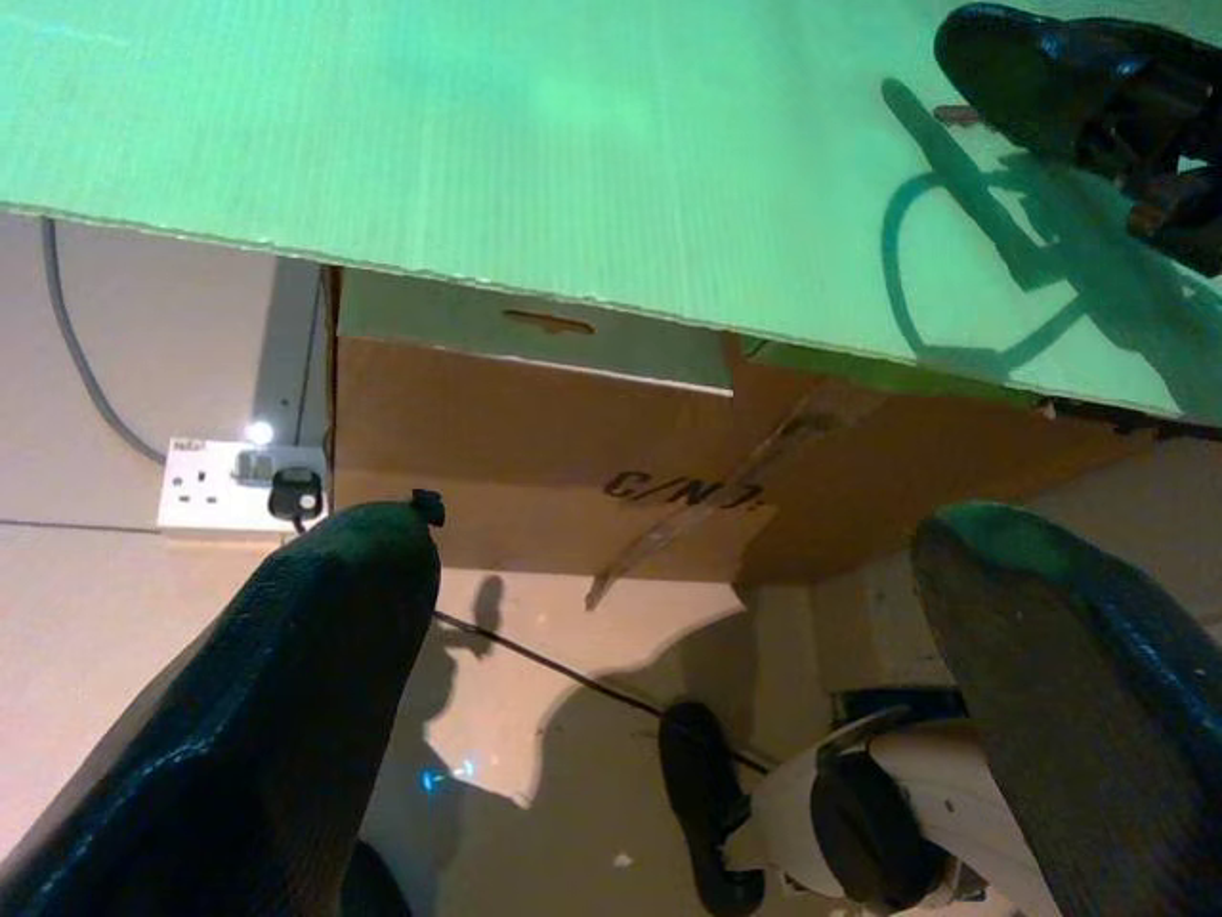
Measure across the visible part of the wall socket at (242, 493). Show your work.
Real size ≈ 8.5 cm
Opposite edges: (239, 540), (246, 443)
Apparent size = √((246 − 239)² + (540 − 443)²) = 97 px
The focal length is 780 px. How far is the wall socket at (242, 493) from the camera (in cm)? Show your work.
Depth = focal length × real size ÷ apparent size = 780 × 8.5 ÷ 97 = 68.4 cm
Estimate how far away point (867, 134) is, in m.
0.245
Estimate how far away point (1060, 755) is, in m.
0.073
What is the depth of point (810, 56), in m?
0.251
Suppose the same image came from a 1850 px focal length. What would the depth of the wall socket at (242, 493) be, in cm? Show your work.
Depth = focal length × real size ÷ apparent size = 1850 × 8.5 ÷ 97 = 162.1 cm
